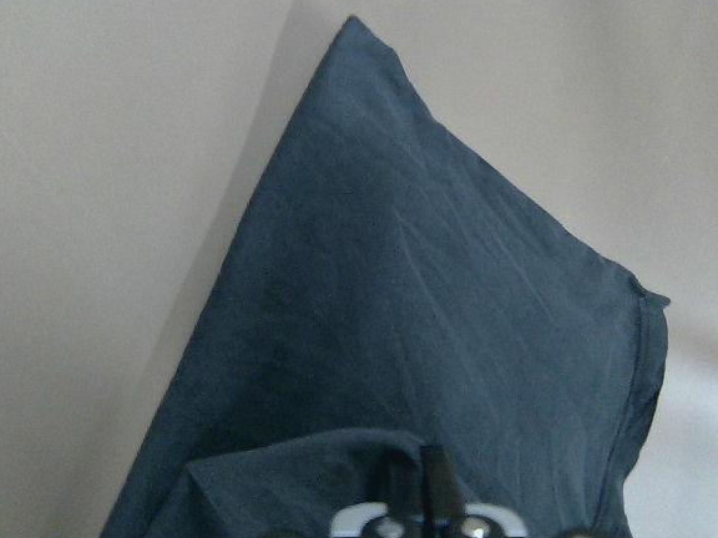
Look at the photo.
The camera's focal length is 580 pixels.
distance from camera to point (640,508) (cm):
45.1
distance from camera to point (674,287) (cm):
50.8
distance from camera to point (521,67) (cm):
38.9
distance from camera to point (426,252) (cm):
32.8
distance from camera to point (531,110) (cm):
39.4
